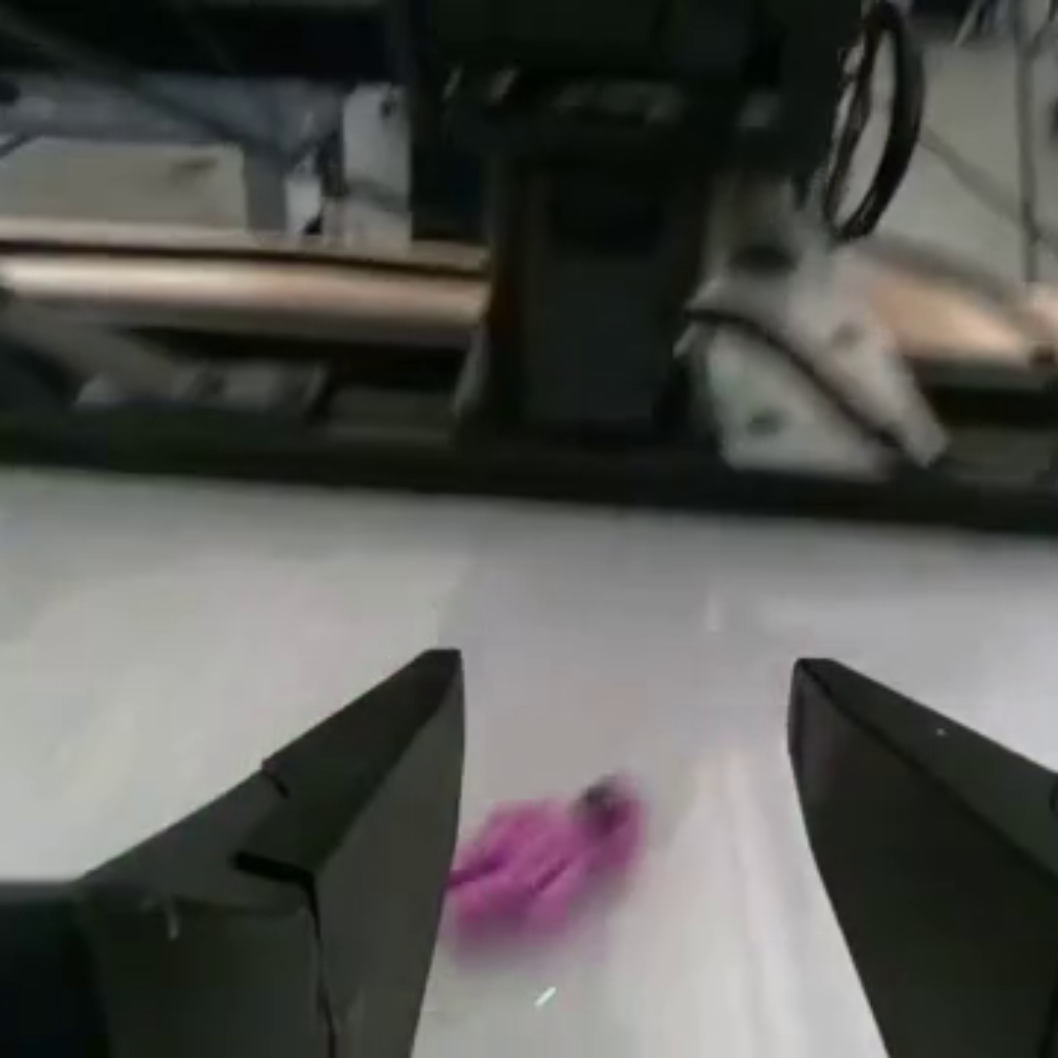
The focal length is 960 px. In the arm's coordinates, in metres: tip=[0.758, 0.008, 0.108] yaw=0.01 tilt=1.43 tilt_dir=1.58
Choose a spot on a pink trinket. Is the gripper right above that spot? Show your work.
Pink trinket: at (539, 856)
Where the gripper would land: (600, 1019)
Gap right in the image: about -0.010 m
Gap up in the image: about 0.026 m
Image right, in the arm's axes = (cos(yaw), sin(yaw)) = (cos(0.01), sin(0.01)) = (1.000, 0.010)
Image up, in the arm's axes = (-sin(yaw), cos(yaw)) = (-0.010, 1.000)
Move = gap right * image right + gap up * image up = -0.010 * (1.000, 0.010) + 0.026 * (-0.010, 1.000) = (-0.010, 0.026) m
New position = tip + move = (0.758, 0.008) + (-0.010, 0.026) = (0.748, 0.034) m
Distance to move = sqrt((-0.010)^2 + 0.026^2) = 0.028 m
Lined up (within 0.02 m)? 0.028 >= 0.02, so no
